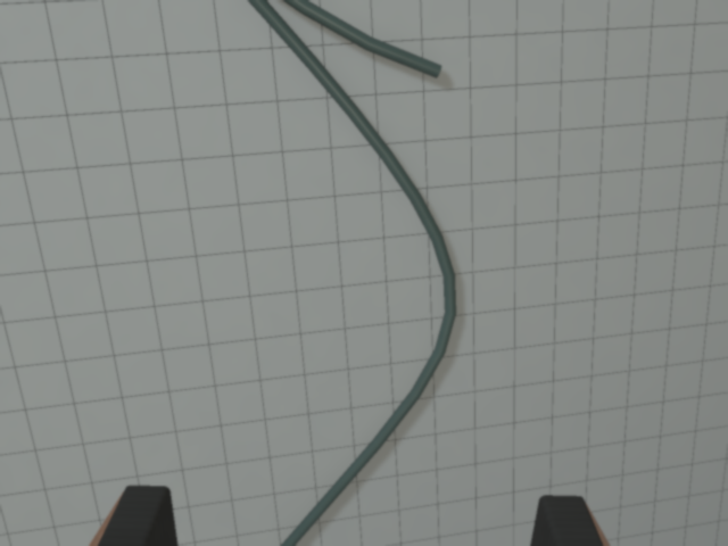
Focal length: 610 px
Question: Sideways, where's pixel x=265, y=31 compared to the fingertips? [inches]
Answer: 1.8 in to the left

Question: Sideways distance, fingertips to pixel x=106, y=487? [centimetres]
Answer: 14.5 cm to the left

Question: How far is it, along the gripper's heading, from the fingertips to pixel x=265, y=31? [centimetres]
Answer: 22.5 cm

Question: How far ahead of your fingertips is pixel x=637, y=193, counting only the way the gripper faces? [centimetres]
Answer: 24.5 cm

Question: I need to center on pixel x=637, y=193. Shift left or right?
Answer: right

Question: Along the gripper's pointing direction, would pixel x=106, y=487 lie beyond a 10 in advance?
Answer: no

